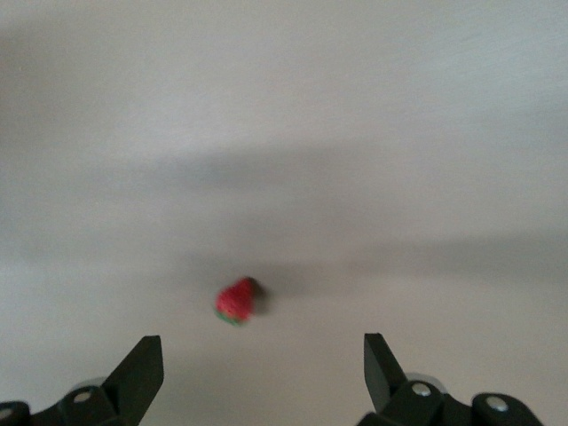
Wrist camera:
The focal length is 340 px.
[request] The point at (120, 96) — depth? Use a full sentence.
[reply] From the viewpoint of this photo, the point at (120, 96) is 281 mm away.
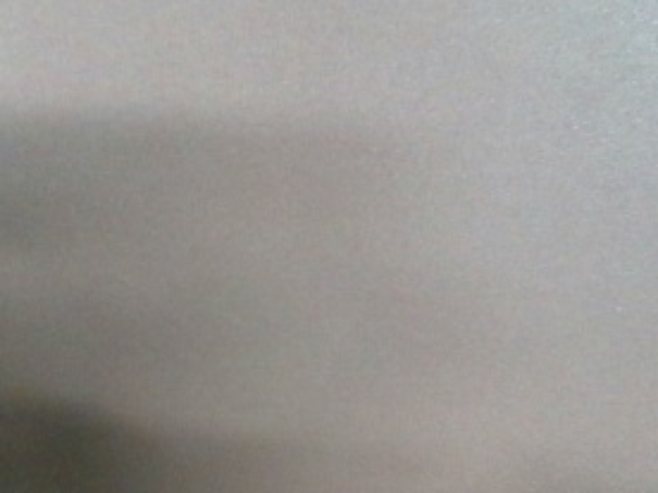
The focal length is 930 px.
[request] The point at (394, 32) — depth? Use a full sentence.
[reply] From the viewpoint of this photo, the point at (394, 32) is 248 mm away.
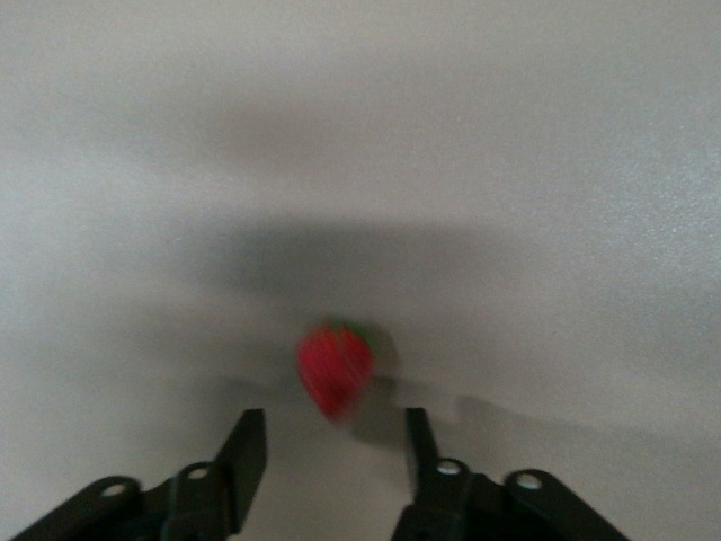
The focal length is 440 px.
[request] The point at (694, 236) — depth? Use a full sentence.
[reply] From the viewpoint of this photo, the point at (694, 236) is 148 mm away.
